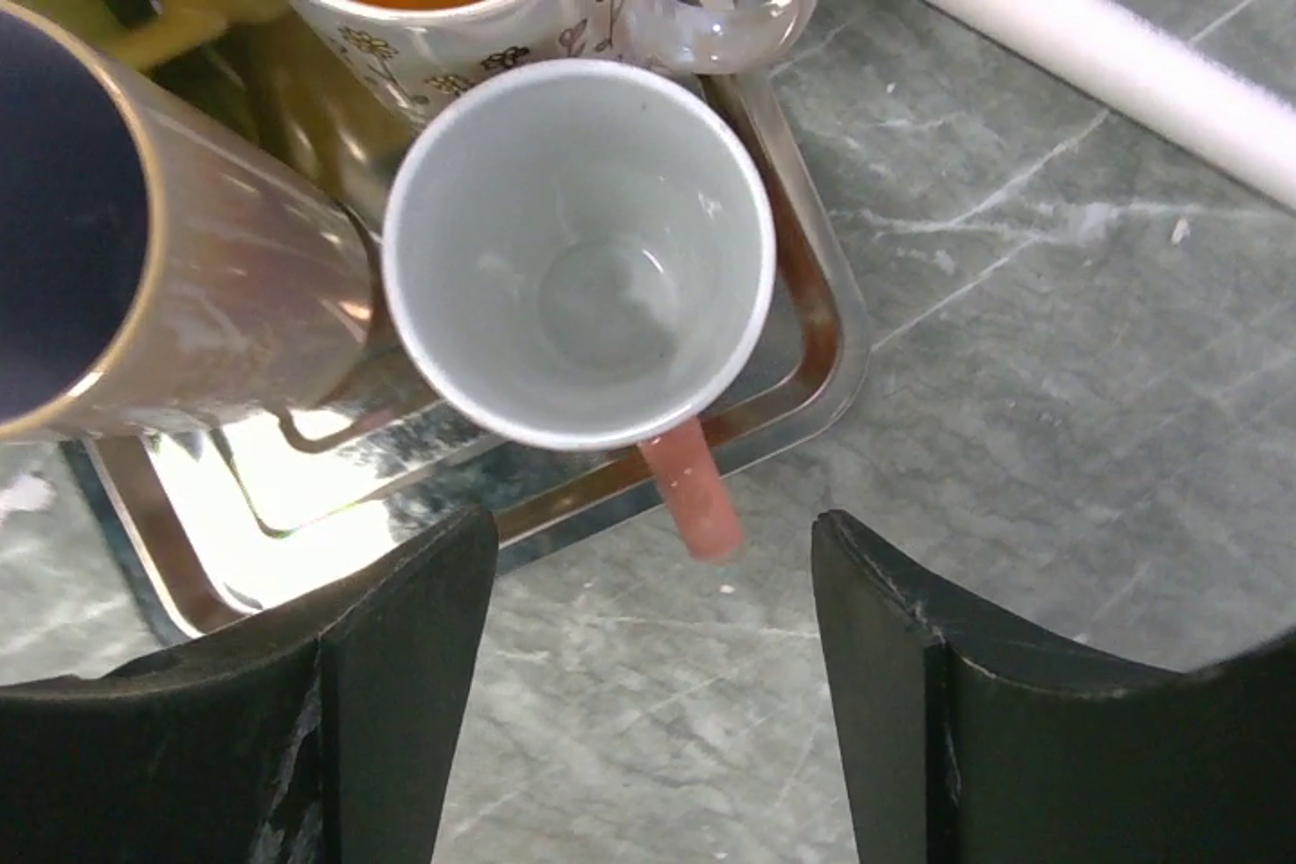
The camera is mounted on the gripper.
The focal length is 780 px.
<question>How wide is the mug at 582,229 from the gripper's point of view? No need to be exact.</question>
<answer>Approximately 8 cm.</answer>
<question>The mug at 582,229 from the tray at 252,508, distance? No need to be exact.</question>
<answer>Approximately 15 cm.</answer>
<question>what is distance of the tray to the camera
No need to be exact.</question>
<answer>Approximately 26 cm.</answer>
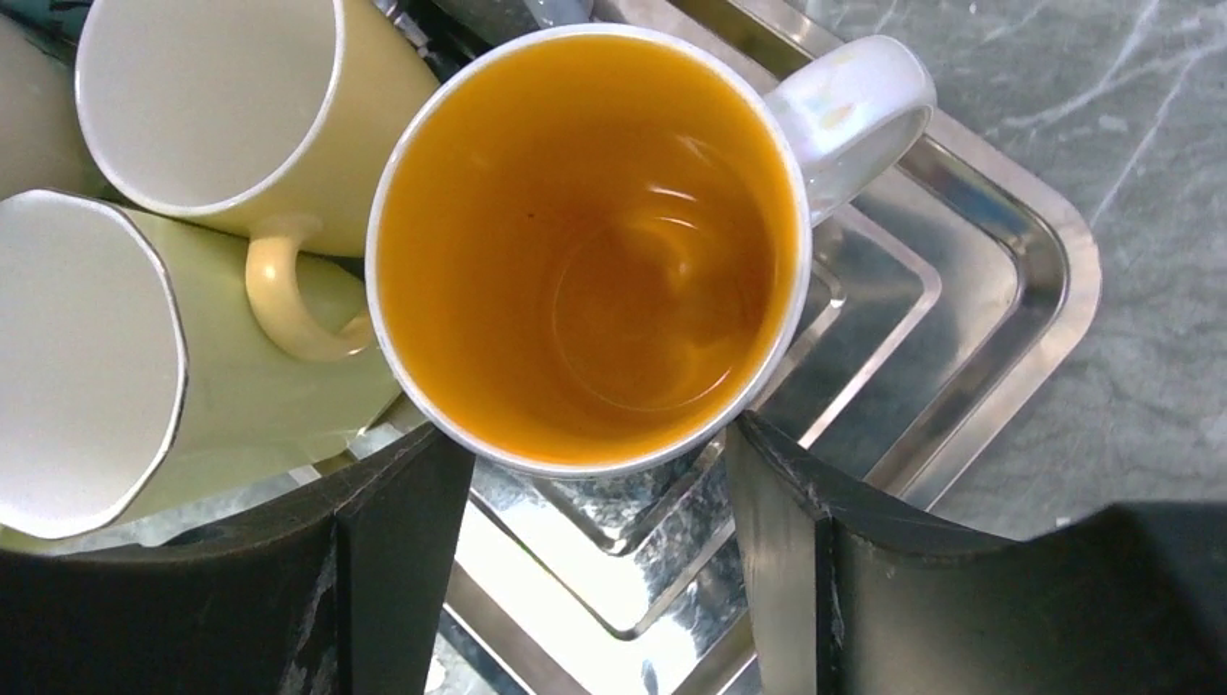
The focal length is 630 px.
<question>The mug at 606,194 from the tray at 593,607, distance? No need to be exact.</question>
<answer>Approximately 15 cm.</answer>
<question>what is distance of the mug at 606,194 to the camera
No need to be exact.</question>
<answer>Approximately 18 cm.</answer>
